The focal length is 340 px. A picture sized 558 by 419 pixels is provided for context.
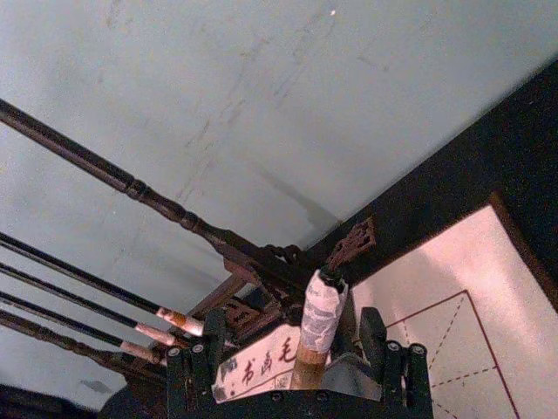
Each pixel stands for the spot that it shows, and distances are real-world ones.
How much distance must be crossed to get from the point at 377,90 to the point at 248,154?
0.14 meters

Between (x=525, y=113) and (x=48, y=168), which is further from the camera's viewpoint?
(x=48, y=168)

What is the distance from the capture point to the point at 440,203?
28.4 cm

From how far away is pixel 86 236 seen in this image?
44.8 cm

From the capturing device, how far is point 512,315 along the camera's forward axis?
19.4 centimetres

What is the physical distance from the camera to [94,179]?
38.1cm

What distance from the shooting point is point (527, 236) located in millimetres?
211

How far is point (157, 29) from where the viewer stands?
0.894ft

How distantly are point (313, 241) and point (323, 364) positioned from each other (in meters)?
0.29

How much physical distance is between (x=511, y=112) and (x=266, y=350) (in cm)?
32.4

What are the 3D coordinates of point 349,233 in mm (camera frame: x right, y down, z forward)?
(76, 25, 364)

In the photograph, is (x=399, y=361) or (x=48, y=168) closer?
(x=399, y=361)

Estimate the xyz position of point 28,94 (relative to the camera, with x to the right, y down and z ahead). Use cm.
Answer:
(-23.2, -10.7, 31.7)

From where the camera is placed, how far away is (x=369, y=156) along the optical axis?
1.116ft

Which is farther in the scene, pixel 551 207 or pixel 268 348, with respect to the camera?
pixel 268 348

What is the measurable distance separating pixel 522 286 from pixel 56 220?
0.48 m

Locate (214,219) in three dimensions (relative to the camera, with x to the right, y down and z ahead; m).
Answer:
(-0.074, 0.012, 0.411)

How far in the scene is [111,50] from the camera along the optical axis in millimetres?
285

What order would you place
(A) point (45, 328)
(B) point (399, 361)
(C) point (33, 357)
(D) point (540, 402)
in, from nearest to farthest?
(B) point (399, 361) < (D) point (540, 402) < (A) point (45, 328) < (C) point (33, 357)

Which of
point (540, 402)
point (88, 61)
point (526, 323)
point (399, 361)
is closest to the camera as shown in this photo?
point (399, 361)

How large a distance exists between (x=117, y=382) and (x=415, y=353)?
32.80 inches

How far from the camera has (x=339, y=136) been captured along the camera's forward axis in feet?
1.07

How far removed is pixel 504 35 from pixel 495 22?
0.044 feet
